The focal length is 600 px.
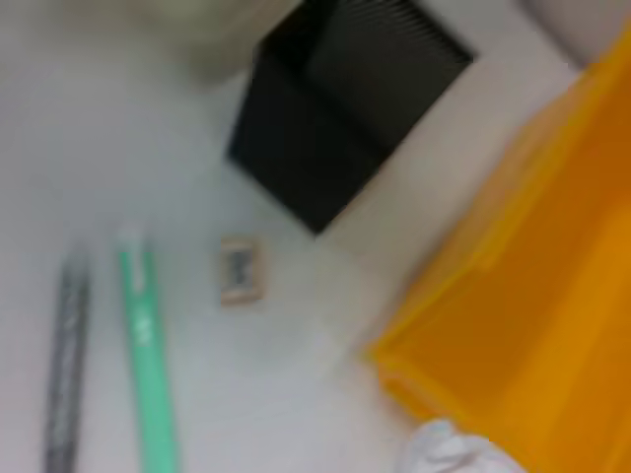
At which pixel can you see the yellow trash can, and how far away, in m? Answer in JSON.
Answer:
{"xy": [532, 297], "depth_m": 0.367}

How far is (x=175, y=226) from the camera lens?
1.053ft

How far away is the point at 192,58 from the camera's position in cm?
34.8

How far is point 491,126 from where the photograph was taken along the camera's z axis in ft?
1.299

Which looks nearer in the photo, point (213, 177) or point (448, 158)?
point (213, 177)

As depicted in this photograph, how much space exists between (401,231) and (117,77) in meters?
0.183

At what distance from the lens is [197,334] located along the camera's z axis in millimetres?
308

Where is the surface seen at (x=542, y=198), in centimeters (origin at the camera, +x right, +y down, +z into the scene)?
(14.3, -2.6, 39.0)

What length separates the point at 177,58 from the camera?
1.134 ft

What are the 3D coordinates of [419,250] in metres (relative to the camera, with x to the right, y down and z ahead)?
(0.058, 0.008, 0.357)

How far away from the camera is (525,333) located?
35.8 cm

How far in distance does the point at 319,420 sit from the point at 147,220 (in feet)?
0.456

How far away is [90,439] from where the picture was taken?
281 millimetres

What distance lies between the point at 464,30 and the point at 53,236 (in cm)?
29.1

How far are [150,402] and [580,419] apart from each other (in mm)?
242

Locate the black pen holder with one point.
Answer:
(345, 109)

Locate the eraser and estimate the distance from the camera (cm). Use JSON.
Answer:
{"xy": [239, 271], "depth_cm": 31.9}

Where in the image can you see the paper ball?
(458,454)

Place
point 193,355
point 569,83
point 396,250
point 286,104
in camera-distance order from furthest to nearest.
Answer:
1. point 569,83
2. point 396,250
3. point 193,355
4. point 286,104

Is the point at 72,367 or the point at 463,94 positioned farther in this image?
the point at 463,94

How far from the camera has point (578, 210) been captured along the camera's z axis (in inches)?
15.51
